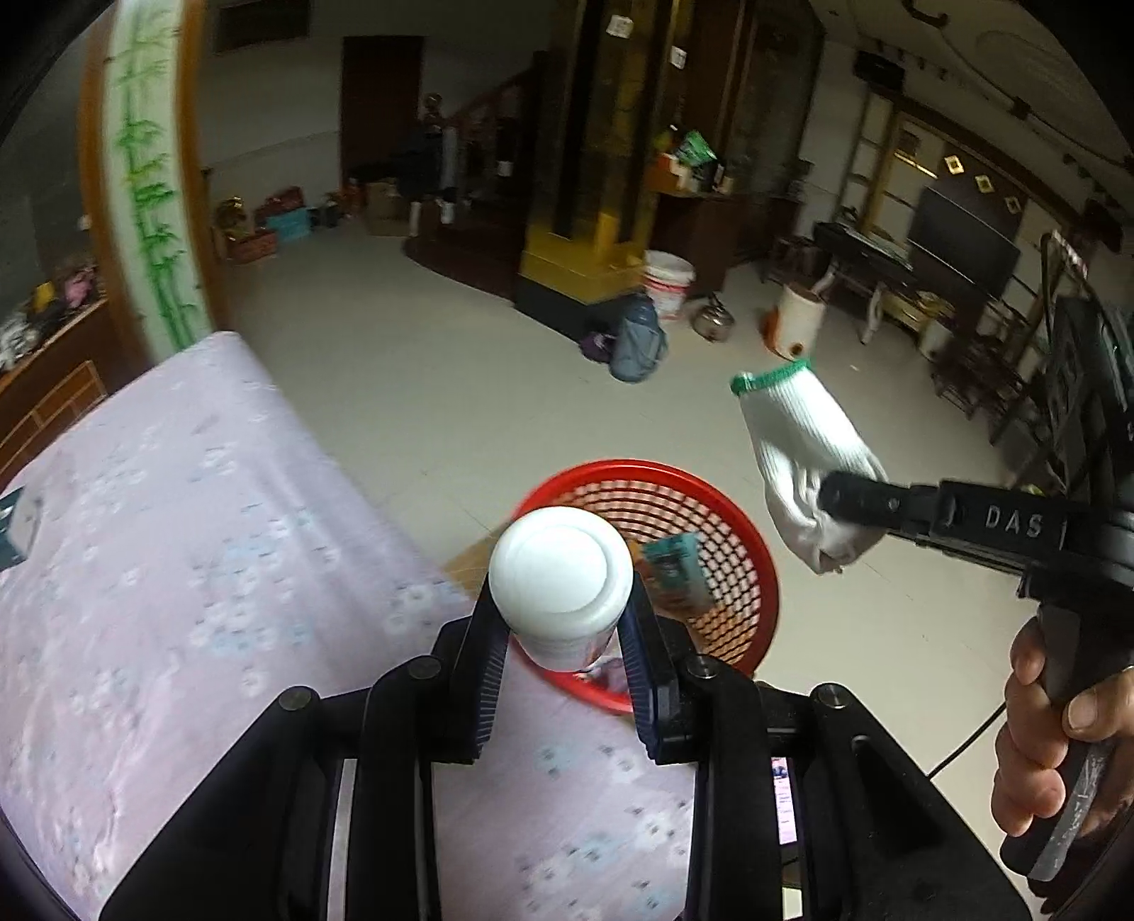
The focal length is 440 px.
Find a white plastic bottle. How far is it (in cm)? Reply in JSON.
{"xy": [560, 578], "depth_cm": 8.3}
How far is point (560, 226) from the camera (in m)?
1.75
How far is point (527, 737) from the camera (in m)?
0.23
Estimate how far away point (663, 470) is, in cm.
36.2
